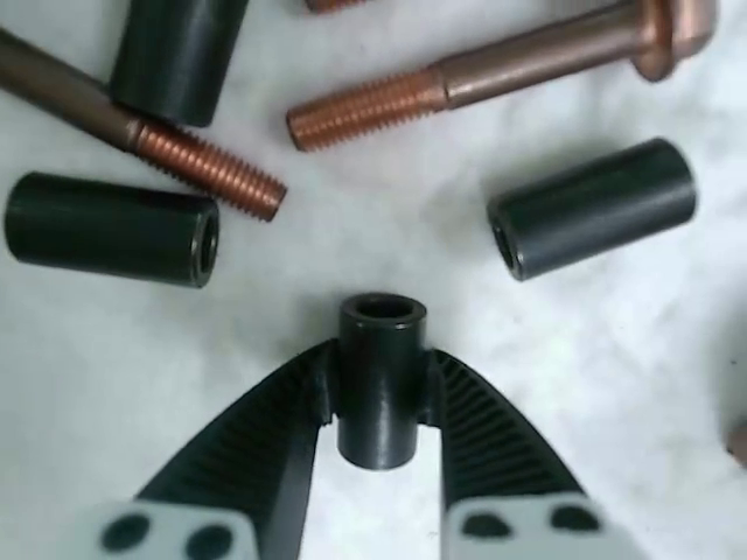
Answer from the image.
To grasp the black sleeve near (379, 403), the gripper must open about 0.8 in.
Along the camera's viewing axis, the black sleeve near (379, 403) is 4.9 in out.
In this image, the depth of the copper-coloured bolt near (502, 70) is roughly 4.4 in.
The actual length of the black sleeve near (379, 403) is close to 1.7 in.
